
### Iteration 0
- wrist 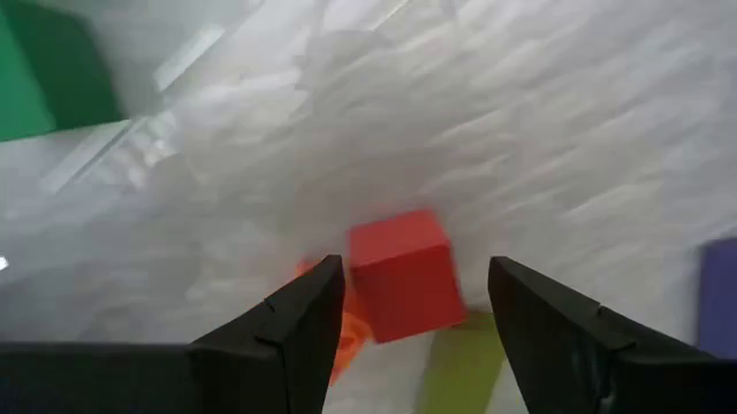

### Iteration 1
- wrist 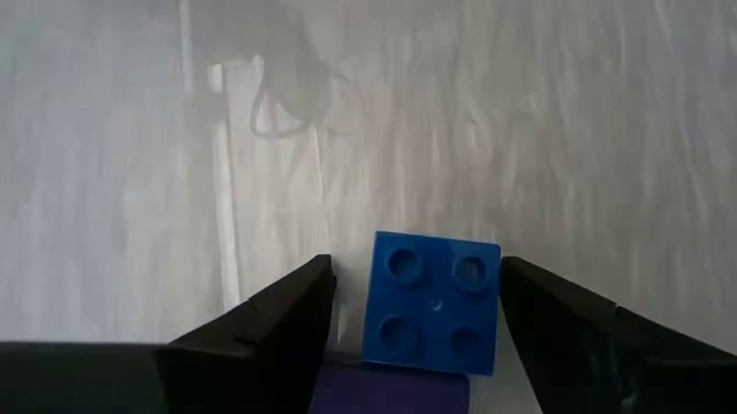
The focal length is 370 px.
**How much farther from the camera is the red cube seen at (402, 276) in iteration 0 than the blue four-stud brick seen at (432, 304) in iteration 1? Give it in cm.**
2.0 centimeters

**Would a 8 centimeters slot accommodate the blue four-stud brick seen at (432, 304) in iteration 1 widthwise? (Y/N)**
Y

